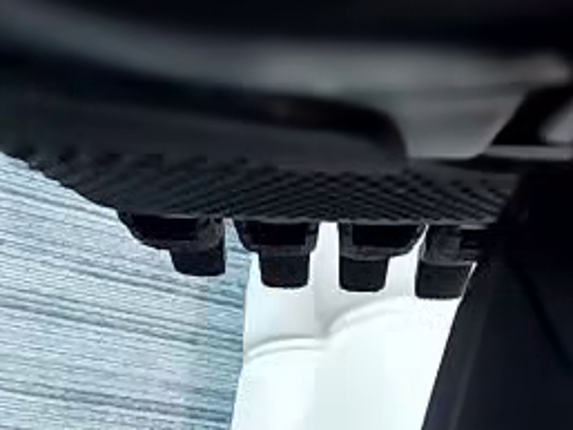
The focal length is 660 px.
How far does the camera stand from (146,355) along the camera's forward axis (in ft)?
1.997

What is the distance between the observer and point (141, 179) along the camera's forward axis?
0.224ft

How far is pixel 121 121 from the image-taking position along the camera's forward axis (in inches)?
2.14

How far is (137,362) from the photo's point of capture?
604 millimetres

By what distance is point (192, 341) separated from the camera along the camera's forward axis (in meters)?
0.625

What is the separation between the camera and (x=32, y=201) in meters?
0.615

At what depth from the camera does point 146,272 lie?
630 millimetres

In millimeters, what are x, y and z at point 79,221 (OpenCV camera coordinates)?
(-184, 10, 623)

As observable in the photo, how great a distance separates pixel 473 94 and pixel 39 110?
0.032 metres

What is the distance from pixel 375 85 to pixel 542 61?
11 mm

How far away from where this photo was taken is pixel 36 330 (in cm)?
58.5

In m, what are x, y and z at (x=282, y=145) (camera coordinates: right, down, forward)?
(0.000, -0.005, 0.055)

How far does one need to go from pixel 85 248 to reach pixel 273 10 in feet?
1.978

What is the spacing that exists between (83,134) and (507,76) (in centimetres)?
3.3

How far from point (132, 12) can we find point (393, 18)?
16 millimetres

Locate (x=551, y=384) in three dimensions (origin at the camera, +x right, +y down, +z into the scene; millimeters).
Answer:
(20, 12, 47)

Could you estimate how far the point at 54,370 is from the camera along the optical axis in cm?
58.0
